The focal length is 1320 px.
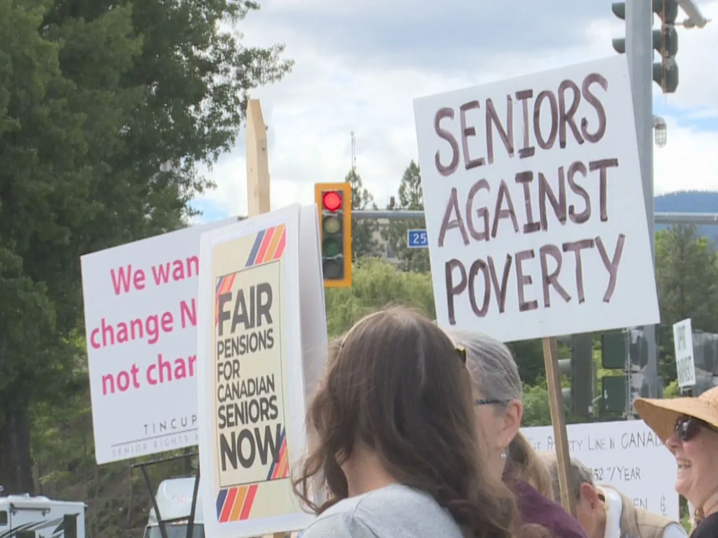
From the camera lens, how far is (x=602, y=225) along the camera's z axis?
14.6 ft

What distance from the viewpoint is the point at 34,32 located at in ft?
68.1

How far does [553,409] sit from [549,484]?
0.60 m

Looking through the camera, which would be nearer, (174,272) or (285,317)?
(285,317)

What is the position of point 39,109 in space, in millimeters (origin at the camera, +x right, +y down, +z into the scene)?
(-5070, -2527, 21153)

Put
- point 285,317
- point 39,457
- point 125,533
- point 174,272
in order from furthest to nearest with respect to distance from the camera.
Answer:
point 125,533 → point 39,457 → point 174,272 → point 285,317

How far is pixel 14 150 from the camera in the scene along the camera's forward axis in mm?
21242

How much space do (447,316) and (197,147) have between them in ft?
71.8

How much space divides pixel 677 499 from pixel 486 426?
18.0ft

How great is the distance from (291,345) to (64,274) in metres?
19.9

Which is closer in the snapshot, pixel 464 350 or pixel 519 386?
pixel 464 350

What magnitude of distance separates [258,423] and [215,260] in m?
0.64

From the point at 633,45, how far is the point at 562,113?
652 cm

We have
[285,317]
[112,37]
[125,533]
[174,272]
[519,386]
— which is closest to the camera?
[519,386]

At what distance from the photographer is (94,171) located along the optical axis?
2300 centimetres

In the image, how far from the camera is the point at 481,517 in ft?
7.05

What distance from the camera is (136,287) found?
6.06 m

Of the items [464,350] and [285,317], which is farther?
[285,317]

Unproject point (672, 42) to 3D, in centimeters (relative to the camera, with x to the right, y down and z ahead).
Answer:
(264, -191, 1110)

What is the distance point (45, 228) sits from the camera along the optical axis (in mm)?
21874

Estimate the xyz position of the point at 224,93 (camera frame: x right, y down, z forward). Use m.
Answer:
(-2.71, -3.56, 26.84)

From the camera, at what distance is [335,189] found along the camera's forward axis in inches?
536

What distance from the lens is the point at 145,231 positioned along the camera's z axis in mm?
23809
